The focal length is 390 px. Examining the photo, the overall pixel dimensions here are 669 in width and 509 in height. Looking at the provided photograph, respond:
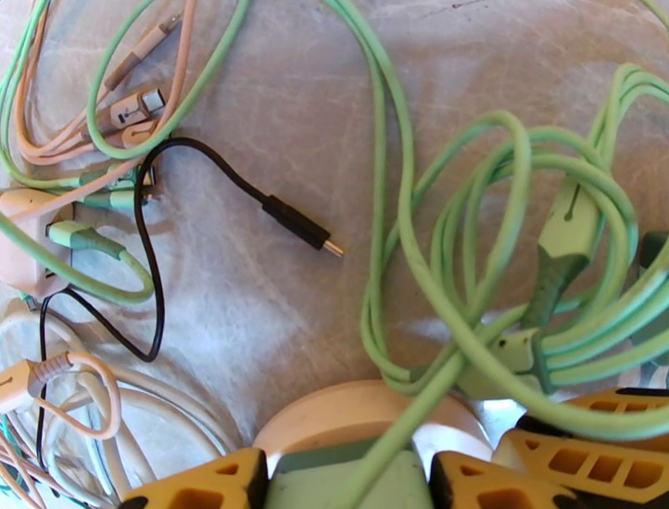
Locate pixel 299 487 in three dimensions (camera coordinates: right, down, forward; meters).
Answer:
(-0.009, 0.054, 0.079)

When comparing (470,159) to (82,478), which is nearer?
(470,159)

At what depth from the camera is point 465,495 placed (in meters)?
0.064

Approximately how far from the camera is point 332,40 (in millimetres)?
113

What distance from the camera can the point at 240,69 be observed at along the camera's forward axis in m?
0.119

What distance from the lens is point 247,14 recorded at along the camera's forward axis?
0.376ft

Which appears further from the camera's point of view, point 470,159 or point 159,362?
point 159,362

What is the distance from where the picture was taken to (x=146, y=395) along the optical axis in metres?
0.146

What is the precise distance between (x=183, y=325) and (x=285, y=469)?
0.074 m

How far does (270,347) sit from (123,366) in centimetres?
7.4

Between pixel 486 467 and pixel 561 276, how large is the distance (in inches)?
1.84

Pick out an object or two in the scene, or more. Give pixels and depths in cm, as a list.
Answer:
- green plug (306, 498): 7.5 cm

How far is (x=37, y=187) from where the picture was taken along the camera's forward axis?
13.3 centimetres

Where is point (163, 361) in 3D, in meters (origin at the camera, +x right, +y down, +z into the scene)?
(-0.071, 0.043, 0.145)

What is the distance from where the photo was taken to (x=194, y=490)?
0.067 m

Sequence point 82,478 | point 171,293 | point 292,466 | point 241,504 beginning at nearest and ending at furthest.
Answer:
point 241,504, point 292,466, point 171,293, point 82,478

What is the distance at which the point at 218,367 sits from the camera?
14.1 centimetres

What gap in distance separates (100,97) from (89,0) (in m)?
0.058
